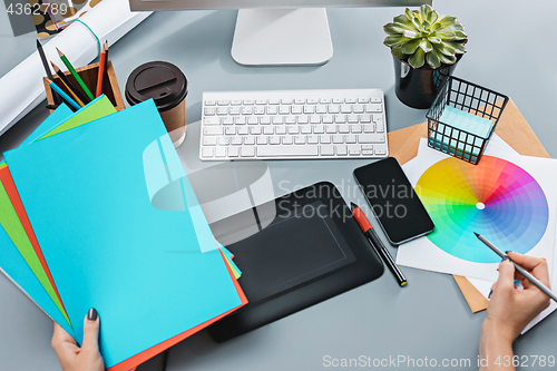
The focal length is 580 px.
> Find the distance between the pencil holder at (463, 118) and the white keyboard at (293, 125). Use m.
0.253 m
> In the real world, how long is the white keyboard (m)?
0.278 m
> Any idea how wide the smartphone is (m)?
0.065 m
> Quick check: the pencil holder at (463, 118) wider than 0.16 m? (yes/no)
No
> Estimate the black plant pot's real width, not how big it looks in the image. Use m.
0.093 m
